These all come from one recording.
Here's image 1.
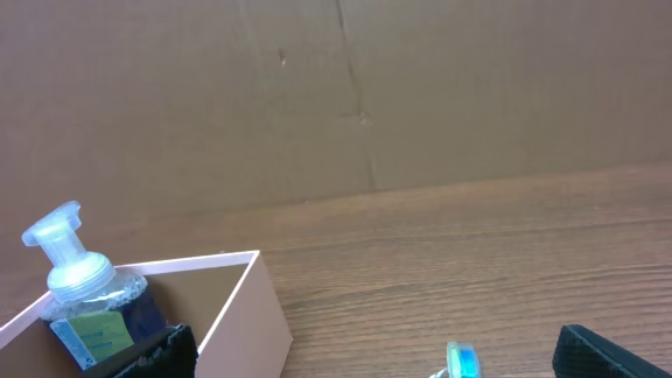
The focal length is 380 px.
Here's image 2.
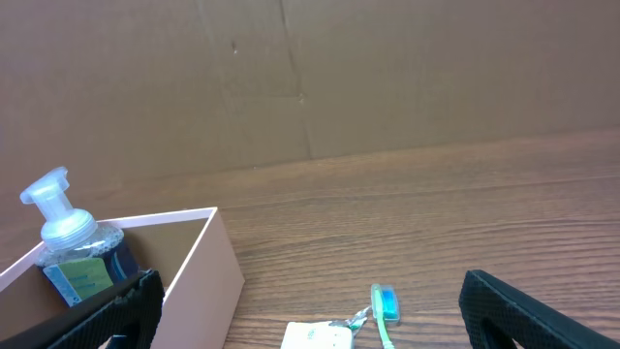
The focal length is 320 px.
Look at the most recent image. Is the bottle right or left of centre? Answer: left
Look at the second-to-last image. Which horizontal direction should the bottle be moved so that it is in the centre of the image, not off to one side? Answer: right
